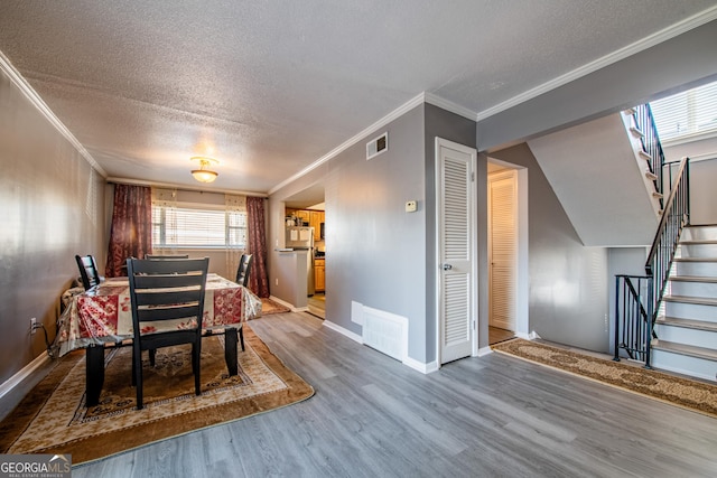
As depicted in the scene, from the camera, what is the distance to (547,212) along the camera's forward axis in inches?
158

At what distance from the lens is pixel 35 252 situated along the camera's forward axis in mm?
2762

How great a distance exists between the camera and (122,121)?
315 cm

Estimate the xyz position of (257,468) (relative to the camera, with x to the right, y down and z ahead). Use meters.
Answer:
(-0.52, 1.19, 1.50)

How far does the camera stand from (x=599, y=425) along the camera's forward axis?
1.82 metres

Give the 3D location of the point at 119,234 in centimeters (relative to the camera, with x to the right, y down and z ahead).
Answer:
(-456, -9, 555)

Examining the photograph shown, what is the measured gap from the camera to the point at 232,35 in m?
1.89

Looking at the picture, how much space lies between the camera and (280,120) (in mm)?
3162

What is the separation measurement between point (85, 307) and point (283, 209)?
4551mm

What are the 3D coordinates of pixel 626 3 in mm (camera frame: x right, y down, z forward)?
(1523, -1336, 1650)

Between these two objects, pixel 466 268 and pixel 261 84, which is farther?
pixel 466 268

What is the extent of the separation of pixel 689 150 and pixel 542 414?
5.22 meters

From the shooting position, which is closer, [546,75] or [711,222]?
[546,75]

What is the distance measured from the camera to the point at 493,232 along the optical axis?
4.34 m

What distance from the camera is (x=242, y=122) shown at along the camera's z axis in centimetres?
321

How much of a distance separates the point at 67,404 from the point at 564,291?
18.4 ft

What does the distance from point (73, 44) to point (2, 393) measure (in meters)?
2.65

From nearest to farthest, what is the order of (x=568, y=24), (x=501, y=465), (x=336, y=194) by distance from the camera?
(x=501, y=465) → (x=568, y=24) → (x=336, y=194)

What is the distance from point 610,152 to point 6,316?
5898 mm

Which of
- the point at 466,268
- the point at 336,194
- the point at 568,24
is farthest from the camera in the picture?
the point at 336,194

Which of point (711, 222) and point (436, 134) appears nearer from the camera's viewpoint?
point (436, 134)

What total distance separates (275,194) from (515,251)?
198 inches

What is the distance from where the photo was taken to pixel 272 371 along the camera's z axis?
2.67 m
